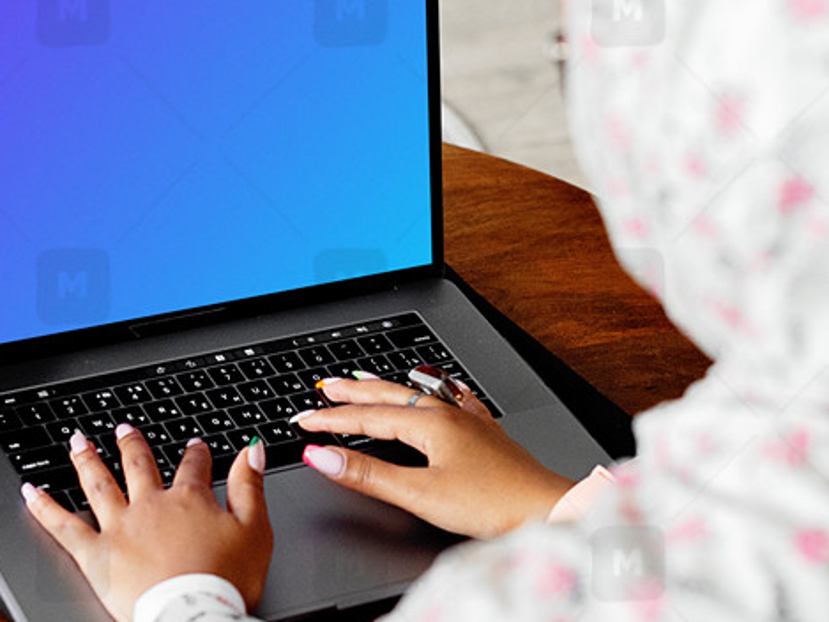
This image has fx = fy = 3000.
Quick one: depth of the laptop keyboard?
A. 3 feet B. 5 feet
B
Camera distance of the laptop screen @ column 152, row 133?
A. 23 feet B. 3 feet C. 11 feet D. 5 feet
D
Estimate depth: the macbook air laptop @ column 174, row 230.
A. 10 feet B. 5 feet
B
